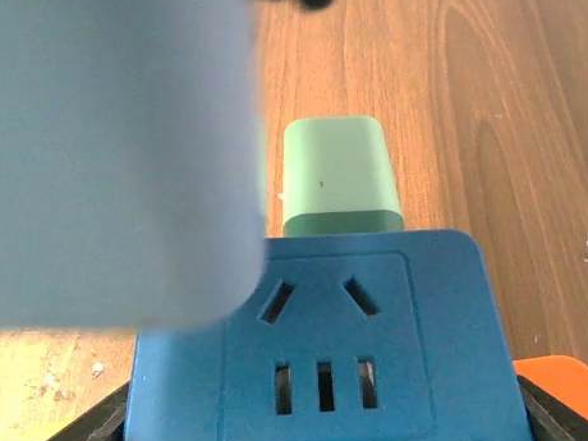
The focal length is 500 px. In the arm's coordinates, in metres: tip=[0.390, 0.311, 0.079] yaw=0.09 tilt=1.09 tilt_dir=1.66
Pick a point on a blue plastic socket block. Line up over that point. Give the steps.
Blue plastic socket block: pixel (327, 373)
Spot straight below the gripper: (330, 406)
Gap right in the picture ≈ -0.001 m
Gap up in the picture ≈ -0.002 m
Picture right, in the arm's axes = (cos(yaw), sin(yaw)) = (cos(0.09), sin(0.09)) = (0.996, 0.090)
Picture up, in the arm's axes = (-sin(yaw), cos(yaw)) = (-0.090, 0.996)
Move = gap right × picture right + gap up × picture up = -0.001 × (0.996, 0.090) + (-0.002) × (-0.090, 0.996) = (-0.001, -0.002) m
Goal = tip + move = (0.390, 0.311) + (-0.001, -0.002) = (0.389, 0.309) m
Distance to move = √((-0.001)² + (-0.002)²) = 0.002 m
Lined up before the move (within 0.02 m)? 0.002 < 0.02, so yes
